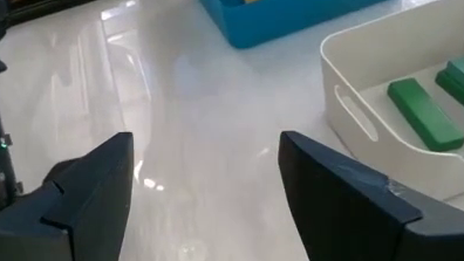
> If someone blew on the green block at <437, 131> from the side facing away from the middle of the photo, which way would it drift in the image, right or left?
a. right
b. left
b
> If grasping right here misses the green block at <437, 131>, was the gripper too far to the left or right in the camera view?
a. right
b. left
b
